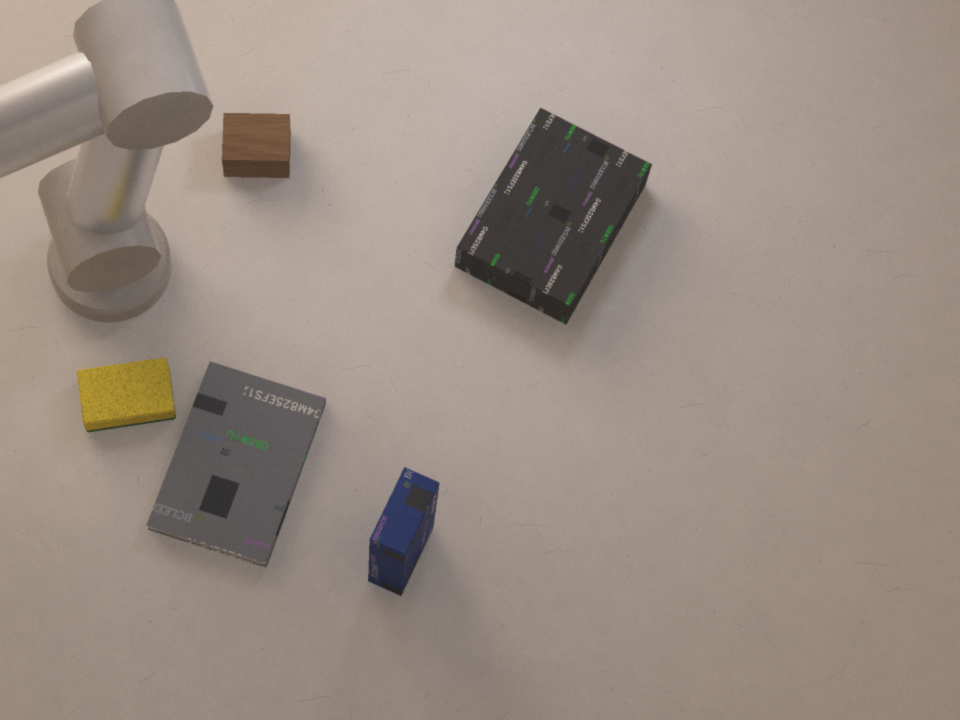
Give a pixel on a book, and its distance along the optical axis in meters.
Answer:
(237, 464), 2.359 meters

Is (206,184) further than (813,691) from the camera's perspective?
Yes

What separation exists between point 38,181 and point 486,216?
0.539 metres

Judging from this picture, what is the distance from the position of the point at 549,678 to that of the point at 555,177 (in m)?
0.590

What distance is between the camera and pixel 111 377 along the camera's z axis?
2374mm

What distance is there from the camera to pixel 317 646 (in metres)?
2.311

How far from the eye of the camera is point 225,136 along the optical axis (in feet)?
8.102

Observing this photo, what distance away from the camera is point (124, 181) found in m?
2.171

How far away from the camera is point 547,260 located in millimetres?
2425

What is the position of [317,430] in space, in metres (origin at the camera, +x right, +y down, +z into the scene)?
(-0.187, 0.081, 2.398)

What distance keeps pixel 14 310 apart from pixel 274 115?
38.3cm

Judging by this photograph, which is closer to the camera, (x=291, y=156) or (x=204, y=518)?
(x=204, y=518)

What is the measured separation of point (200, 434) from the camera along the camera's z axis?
7.773ft

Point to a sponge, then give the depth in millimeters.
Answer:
[126,394], 2368 millimeters

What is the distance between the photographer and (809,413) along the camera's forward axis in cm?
244.1

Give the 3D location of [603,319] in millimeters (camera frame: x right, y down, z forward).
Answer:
(146, -48, 2467)

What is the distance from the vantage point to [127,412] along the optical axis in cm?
236.1

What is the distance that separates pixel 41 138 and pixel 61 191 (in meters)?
0.254

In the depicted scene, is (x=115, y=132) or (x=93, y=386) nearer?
(x=115, y=132)
